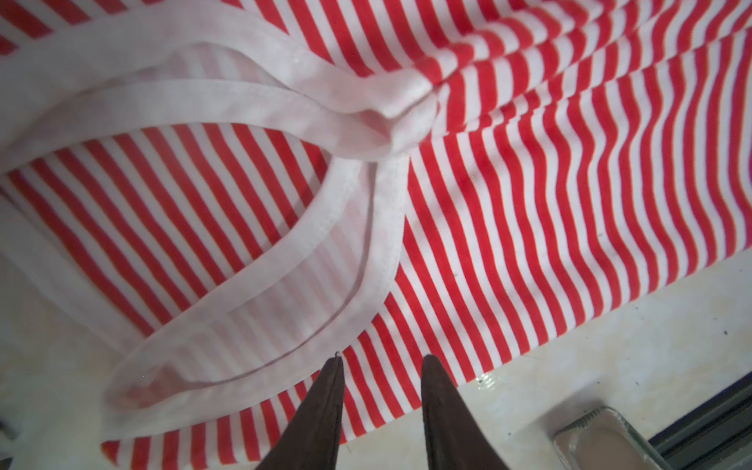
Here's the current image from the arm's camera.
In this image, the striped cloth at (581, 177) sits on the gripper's right.
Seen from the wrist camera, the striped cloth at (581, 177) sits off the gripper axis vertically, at 2 inches up.
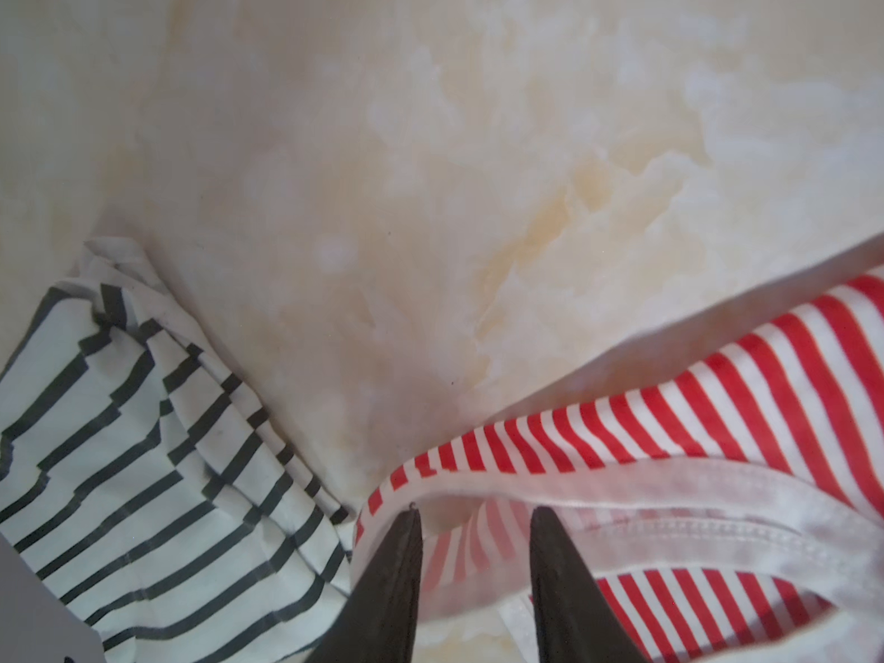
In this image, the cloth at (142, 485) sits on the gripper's left.
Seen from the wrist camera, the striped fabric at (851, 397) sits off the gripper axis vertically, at 1 inch up.
